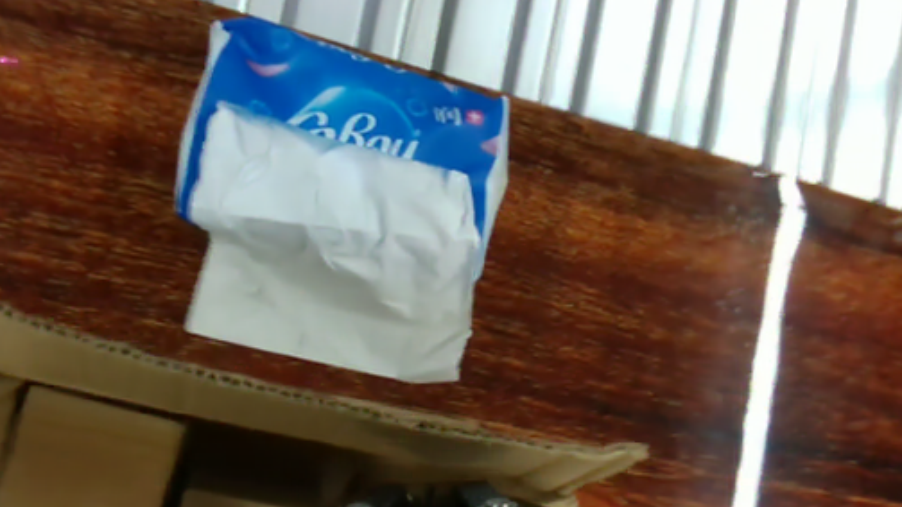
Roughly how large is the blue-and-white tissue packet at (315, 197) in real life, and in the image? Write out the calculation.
Actual span ≈ 14.1 cm
Edge pixels: (179, 164), (486, 240)
Apparent span = √((486 - 179)² + (240 - 164)²) = 316 px
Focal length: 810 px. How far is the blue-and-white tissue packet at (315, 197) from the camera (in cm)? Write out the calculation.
Distance = focal length × actual span / apparent span = 810 × 14.1 / 316 = 36.1 cm
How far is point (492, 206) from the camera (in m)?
0.392
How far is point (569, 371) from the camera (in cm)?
44.1
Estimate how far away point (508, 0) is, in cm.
44.1
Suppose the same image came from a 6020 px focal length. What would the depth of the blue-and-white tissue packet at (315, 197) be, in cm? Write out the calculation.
Distance = focal length × actual span / apparent span = 6020 × 14.1 / 316 = 268.6 cm
